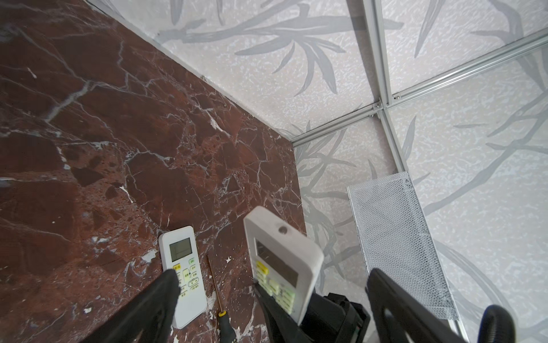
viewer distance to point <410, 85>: 25.7in
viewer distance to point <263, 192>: 22.4in
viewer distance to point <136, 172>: 11.8in
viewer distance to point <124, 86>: 12.5in
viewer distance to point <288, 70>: 21.3in
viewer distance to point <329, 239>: 29.2in
